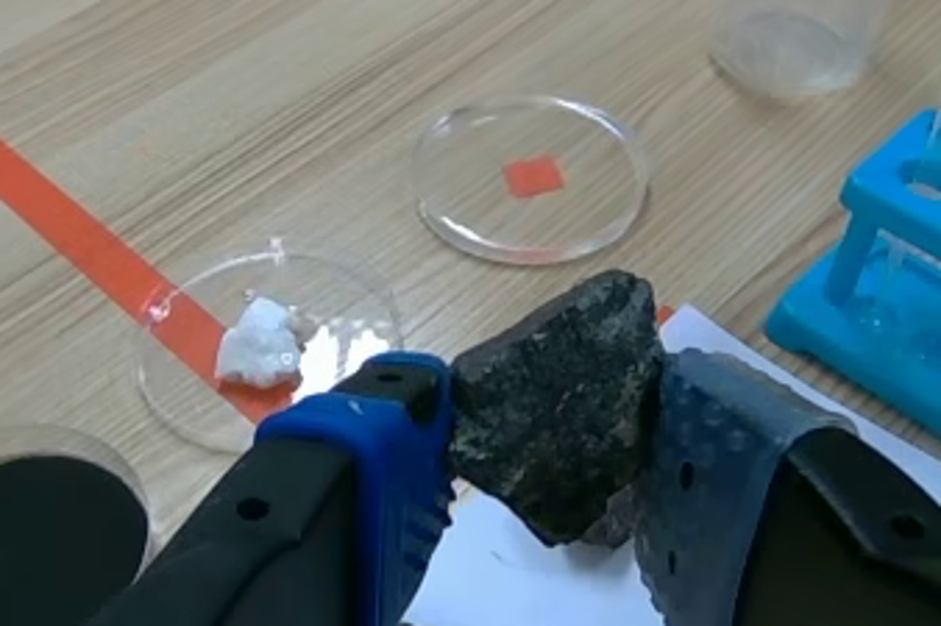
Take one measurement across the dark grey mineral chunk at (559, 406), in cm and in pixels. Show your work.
True size ≈ 2.4 cm
Endpoints: (453, 403), (654, 409)
Size in the image = √((654 - 453)² + (409 - 403)²) = 201 px
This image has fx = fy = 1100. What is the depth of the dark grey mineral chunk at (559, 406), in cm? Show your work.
Distance = focal length × true size / size in the image = 1100 × 2.4 / 201 = 13.1 cm
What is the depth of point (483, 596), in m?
0.322
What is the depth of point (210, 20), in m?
0.501
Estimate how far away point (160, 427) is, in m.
0.363
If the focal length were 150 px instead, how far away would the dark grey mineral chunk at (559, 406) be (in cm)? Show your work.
Distance = focal length × true size / size in the image = 150 × 2.4 / 201 = 1.8 cm
